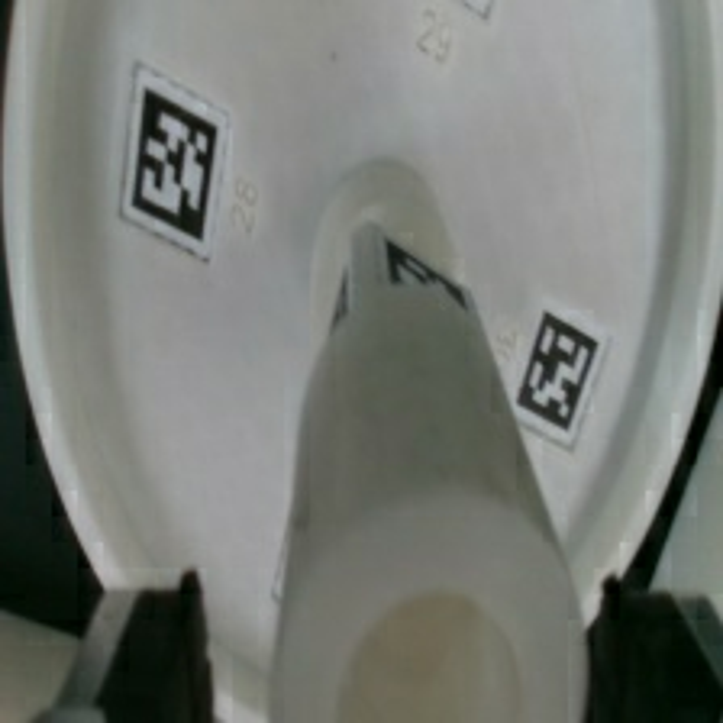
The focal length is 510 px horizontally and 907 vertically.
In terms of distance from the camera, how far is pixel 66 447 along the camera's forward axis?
154 millimetres

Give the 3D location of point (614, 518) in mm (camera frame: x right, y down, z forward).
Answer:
(91, 34, 188)

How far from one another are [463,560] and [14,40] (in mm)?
134

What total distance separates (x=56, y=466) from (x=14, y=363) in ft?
0.078

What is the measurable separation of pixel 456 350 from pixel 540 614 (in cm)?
2.7

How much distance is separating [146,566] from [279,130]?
0.295 ft

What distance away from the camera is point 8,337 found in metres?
0.156

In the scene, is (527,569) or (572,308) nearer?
(527,569)

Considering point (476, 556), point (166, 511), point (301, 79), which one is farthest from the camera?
point (166, 511)

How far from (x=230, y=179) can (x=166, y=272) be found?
0.085 ft

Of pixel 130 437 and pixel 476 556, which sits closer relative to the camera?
pixel 476 556

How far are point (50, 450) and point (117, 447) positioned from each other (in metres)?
0.018

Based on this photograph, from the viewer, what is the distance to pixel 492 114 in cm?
15.3

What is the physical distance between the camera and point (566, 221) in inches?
6.38

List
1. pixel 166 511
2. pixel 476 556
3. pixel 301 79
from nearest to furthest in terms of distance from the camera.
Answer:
1. pixel 476 556
2. pixel 301 79
3. pixel 166 511

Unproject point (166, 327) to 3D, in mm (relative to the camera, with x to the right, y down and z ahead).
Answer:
(-62, -5, 158)

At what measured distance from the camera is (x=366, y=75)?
147 mm

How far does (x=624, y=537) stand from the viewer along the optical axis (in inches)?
7.46

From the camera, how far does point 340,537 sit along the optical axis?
0.066m

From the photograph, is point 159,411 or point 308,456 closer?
point 308,456

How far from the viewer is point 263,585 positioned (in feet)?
0.604

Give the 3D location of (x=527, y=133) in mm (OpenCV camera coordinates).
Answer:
(49, -38, 155)

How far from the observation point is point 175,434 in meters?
0.166
